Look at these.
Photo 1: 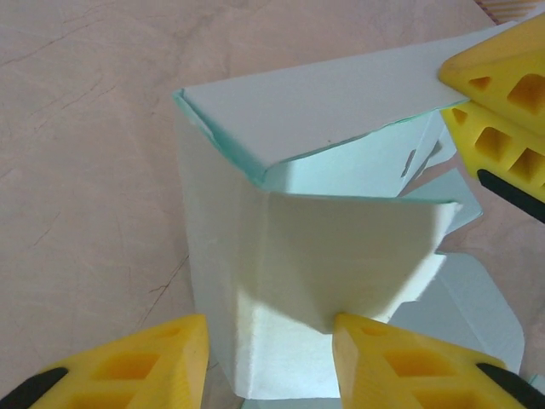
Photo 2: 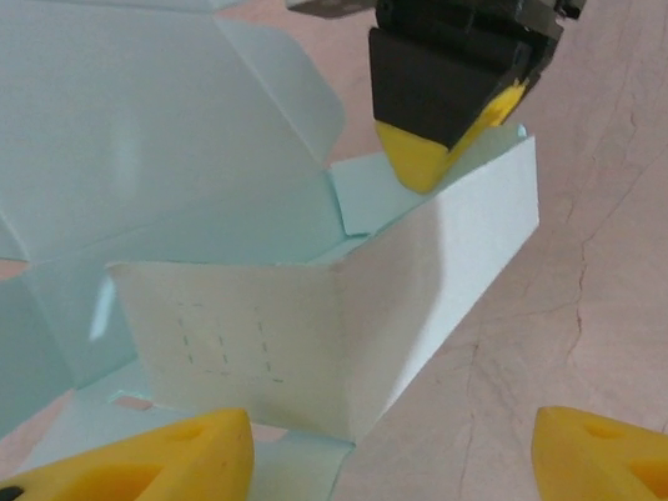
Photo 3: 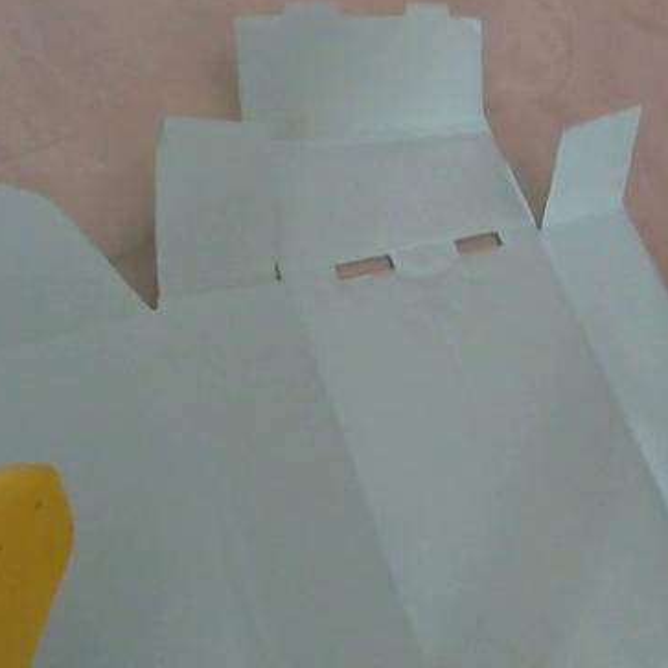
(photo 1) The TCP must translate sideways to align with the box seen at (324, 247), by 1.2 cm right.
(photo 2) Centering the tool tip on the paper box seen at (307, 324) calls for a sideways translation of 1.7 cm left.
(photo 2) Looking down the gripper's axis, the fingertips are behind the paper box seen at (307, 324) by 1.4 cm.
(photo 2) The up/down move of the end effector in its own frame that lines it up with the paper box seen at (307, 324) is 1.6 cm up.
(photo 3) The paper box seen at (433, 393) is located 12.4 cm from the end effector's fingertips.
